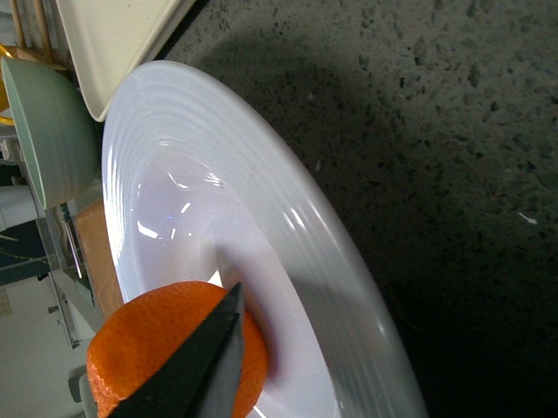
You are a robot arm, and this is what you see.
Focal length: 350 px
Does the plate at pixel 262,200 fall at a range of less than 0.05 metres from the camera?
No
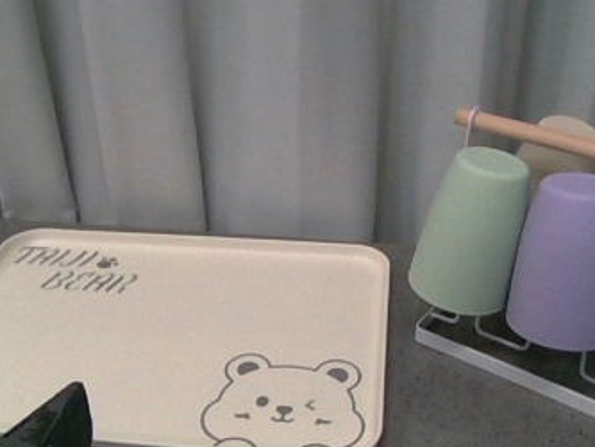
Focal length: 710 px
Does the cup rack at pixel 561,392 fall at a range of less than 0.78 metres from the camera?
Yes
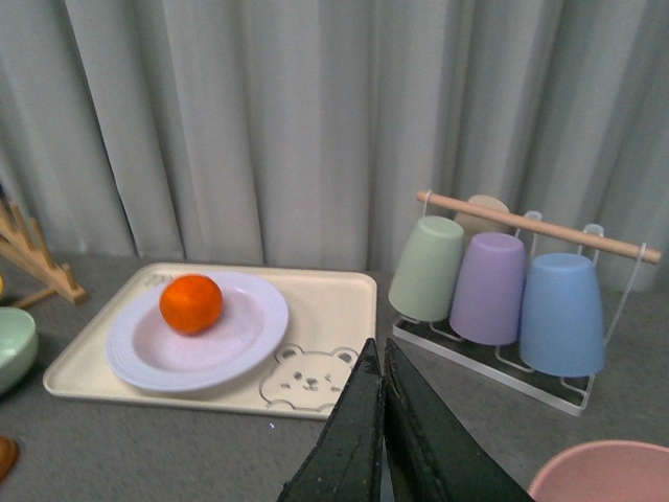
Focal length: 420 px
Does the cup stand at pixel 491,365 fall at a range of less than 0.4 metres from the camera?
No
